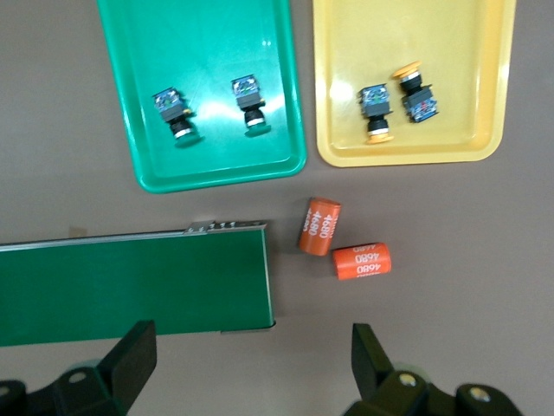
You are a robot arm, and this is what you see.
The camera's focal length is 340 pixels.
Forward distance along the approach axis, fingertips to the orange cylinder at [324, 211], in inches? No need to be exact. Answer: roughly 13 inches
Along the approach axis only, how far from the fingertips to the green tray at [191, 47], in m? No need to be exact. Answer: roughly 0.35 metres
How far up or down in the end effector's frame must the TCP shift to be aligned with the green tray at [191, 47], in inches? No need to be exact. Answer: 10 inches up
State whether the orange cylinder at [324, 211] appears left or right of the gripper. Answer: right
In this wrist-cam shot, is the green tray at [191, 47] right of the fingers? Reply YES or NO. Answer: NO
